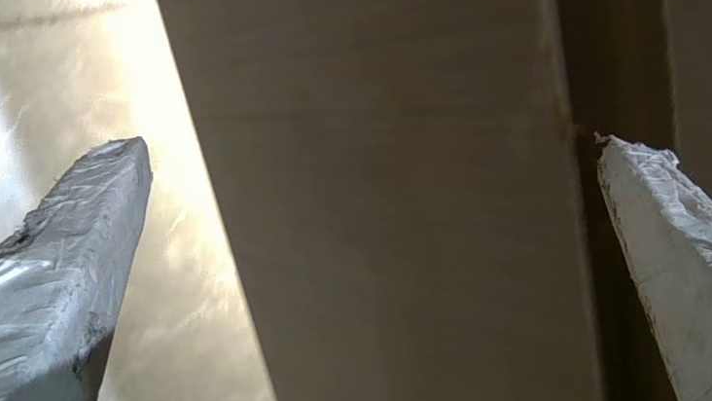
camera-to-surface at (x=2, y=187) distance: 42 centimeters
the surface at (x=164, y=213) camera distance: 51 centimeters
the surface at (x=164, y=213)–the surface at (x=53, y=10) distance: 17 centimeters
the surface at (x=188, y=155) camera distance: 51 centimeters
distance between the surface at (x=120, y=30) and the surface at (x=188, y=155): 11 centimeters
